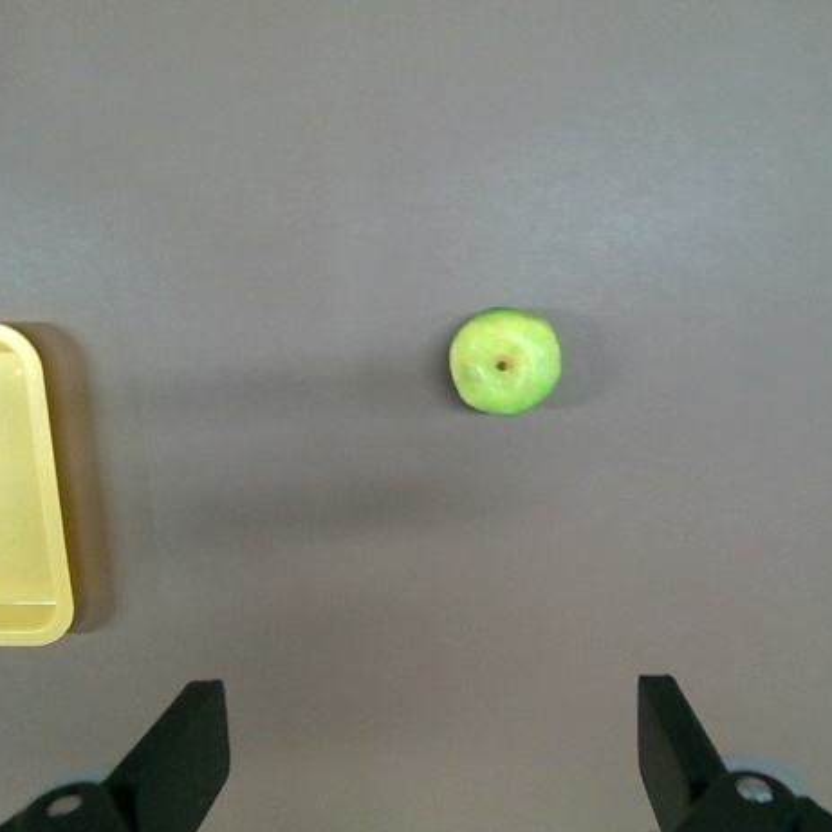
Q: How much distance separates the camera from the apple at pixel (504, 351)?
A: ~48.0 cm
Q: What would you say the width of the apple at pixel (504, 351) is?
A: ~7.7 cm
